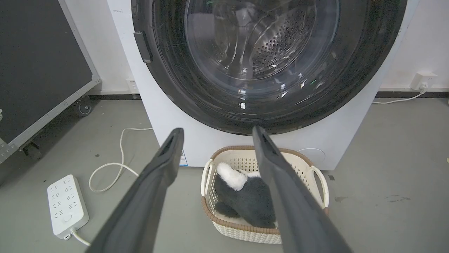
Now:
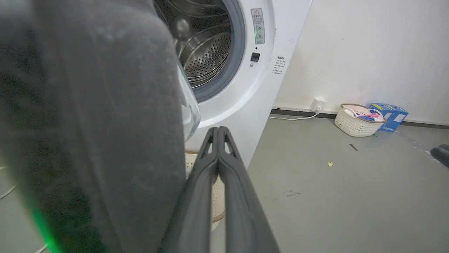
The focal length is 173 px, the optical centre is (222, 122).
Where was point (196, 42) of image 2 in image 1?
[263, 26]
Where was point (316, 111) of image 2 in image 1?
[421, 90]
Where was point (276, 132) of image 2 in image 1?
[366, 120]
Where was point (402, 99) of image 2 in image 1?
out of view
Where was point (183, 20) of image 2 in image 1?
[249, 4]
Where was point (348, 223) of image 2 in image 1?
out of view
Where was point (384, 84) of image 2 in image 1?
out of view
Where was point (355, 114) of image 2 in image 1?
out of view
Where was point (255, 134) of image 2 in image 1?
[350, 126]
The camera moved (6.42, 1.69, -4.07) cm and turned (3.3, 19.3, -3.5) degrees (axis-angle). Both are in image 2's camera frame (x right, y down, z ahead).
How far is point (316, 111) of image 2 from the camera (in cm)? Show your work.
Match in image 1: (421, 90)
Lens distortion: too large to triangulate
Depth by eye ≈ 122.8 cm
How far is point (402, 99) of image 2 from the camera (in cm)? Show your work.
Match in image 1: out of view, so can't triangulate
Depth by eye ≈ 136.6 cm
